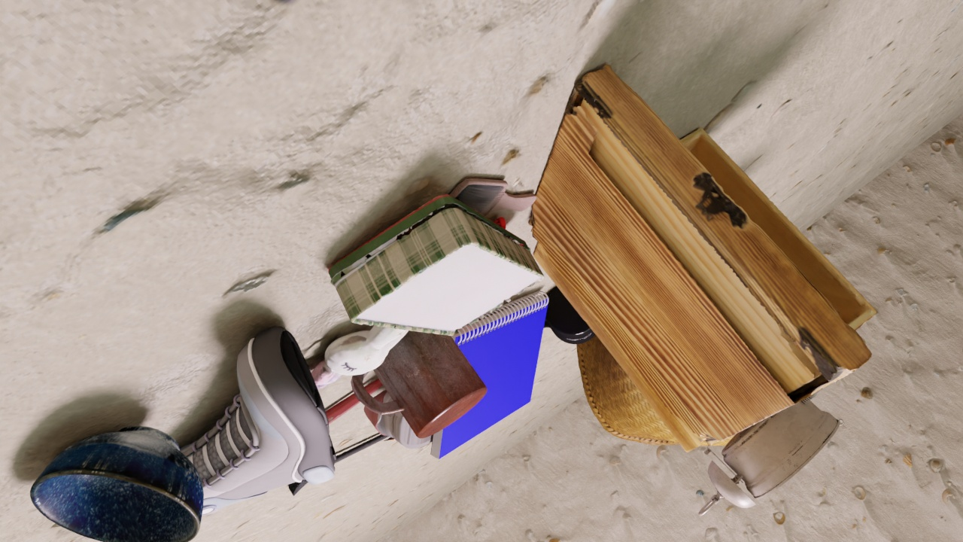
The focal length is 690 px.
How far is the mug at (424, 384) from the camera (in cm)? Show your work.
Endpoints: (400, 340), (457, 419)
True size ≈ 10.0 cm
Size in the image = √((457 - 400)² + (419 - 340)²) = 97 px
Distance from the camera = focal length · true size / size in the image = 690 · 10.0 / 97 = 71.1 cm
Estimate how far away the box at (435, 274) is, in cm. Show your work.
Endpoints: (352, 321), (505, 229)
True size ≈ 15.0 cm
Size in the image = √((505 - 352)² + (321 - 229)²) = 179 px
Distance from the camera = focal length · true size / size in the image = 690 · 15.0 / 179 = 57.8 cm
